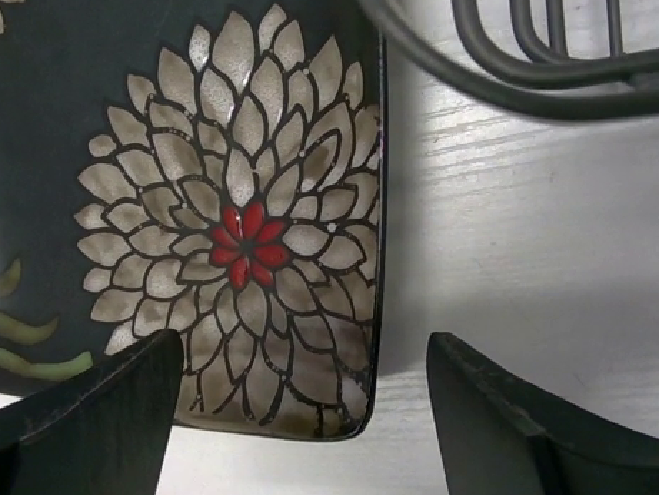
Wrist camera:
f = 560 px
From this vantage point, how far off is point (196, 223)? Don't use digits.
Nineteen centimetres
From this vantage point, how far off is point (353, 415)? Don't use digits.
Fifteen centimetres
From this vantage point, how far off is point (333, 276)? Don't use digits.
Sixteen centimetres
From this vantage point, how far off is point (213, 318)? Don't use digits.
Nineteen centimetres
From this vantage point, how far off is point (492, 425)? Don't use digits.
Nine centimetres
